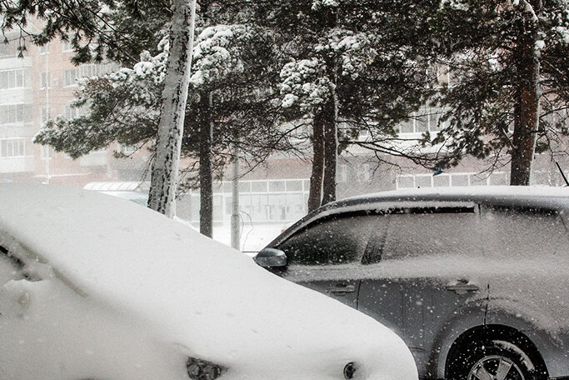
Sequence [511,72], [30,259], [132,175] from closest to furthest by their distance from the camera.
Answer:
1. [30,259]
2. [511,72]
3. [132,175]

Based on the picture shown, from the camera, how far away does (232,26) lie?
855 inches

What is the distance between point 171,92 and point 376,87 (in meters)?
12.4

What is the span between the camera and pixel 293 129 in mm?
23371

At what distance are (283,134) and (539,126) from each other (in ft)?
20.4

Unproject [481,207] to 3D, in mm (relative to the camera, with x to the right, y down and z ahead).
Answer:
(1485, 137, 7078)

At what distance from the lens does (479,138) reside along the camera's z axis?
2289cm

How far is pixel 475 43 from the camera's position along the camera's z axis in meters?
20.0

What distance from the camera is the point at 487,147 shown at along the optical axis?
915 inches

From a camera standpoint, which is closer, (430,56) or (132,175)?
(430,56)

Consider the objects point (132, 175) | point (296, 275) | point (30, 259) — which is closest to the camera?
point (30, 259)

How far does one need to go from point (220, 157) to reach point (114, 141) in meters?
3.16

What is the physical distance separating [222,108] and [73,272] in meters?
19.0

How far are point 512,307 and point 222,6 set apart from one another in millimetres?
17843

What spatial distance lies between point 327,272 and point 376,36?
46.8 feet

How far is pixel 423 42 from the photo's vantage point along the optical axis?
2110 centimetres

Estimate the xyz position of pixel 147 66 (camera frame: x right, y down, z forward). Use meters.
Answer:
(-3.25, -2.92, 21.97)

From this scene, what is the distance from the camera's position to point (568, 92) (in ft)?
71.6

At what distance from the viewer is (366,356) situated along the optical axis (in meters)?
4.84

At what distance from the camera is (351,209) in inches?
304

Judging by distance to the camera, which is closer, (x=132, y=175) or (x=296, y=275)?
(x=296, y=275)

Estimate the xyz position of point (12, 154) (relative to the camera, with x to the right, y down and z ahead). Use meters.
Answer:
(-16.45, -2.15, 55.87)
